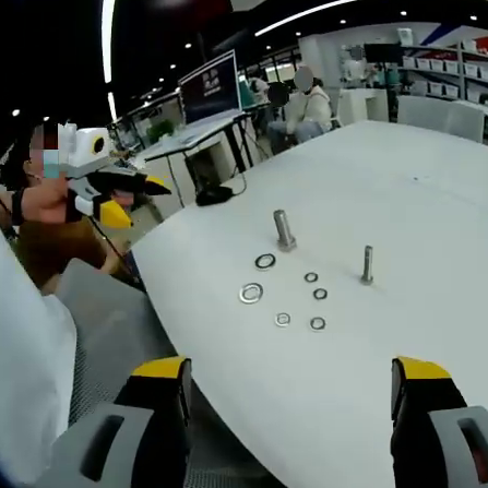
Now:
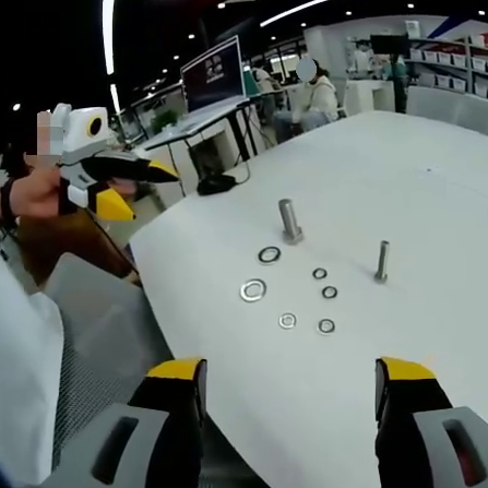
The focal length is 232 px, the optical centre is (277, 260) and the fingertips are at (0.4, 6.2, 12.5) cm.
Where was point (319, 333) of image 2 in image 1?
[311, 330]
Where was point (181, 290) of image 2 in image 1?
[183, 296]
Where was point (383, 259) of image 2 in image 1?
[368, 262]
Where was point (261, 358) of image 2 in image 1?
[258, 355]
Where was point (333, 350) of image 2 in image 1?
[325, 347]
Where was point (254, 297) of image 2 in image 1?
[252, 299]
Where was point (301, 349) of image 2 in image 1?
[295, 347]
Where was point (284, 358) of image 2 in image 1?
[279, 354]
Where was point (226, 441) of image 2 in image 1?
[237, 440]
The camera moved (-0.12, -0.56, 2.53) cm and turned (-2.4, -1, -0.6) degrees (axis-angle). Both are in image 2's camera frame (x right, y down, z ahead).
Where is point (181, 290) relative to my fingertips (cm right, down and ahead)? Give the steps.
In image 1: (183, 296)
Lens distortion: small
With the camera's turn undone = (183, 296) rotated by (2.4, 1, 0.6) degrees = (188, 285)
Disparity in x = 188 - 181 = 7 px, too small to triangulate
Depth by eye ≈ 33.3 cm
Right of the camera ≈ -14.6 cm
Down from the camera ≈ 4.7 cm
Offset = (right, down, depth) - fingertips = (-14.6, 4.7, 33.3) - (0.4, 6.2, 12.5) = (-15.0, -1.5, 20.8) cm
Between the fingers? no
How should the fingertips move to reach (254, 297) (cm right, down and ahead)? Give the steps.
In image 1: (252, 299)
Lens distortion: small
With the camera's turn undone = (252, 299) rotated by (2.4, 1, 0.6) degrees = (256, 289)
Disparity in y = 289 - 297 = -8 px, too small to triangulate
Depth by eye ≈ 29.2 cm
Right of the camera = (x - centre x) × depth / focal length = (254 - 277) × 29.2 / 232 = -2.9 cm
Down from the camera = (y - centre y) × depth / focal length = (297 - 260) × 29.2 / 232 = 4.7 cm
Offset = (right, down, depth) - fingertips = (-2.9, 4.7, 29.2) - (0.4, 6.2, 12.5) = (-3.3, -1.5, 16.7) cm
Between the fingers? no
